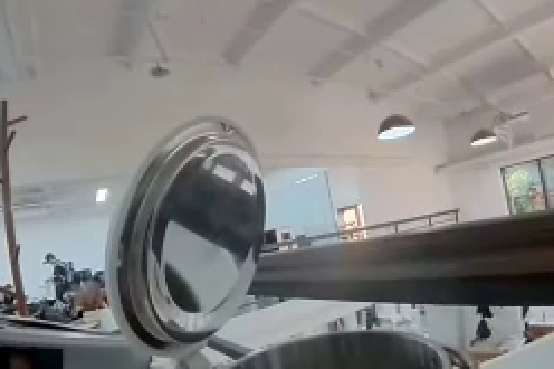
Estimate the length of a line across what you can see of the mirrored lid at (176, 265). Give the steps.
Real span ≈ 11.8 cm
Endpoints: (145, 344), (233, 123)
Apparent span = √((233 - 145)² + (344 - 123)²) = 238 px
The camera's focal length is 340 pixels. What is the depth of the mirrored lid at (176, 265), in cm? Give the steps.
Distance = focal length · real span / apparent span = 340 · 11.8 / 238 = 16.9 cm
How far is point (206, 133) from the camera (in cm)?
15.3
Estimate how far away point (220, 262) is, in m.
0.187
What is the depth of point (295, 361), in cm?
19.4
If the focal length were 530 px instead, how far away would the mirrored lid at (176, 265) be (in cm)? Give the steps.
Distance = focal length · real span / apparent span = 530 · 11.8 / 238 = 26.3 cm
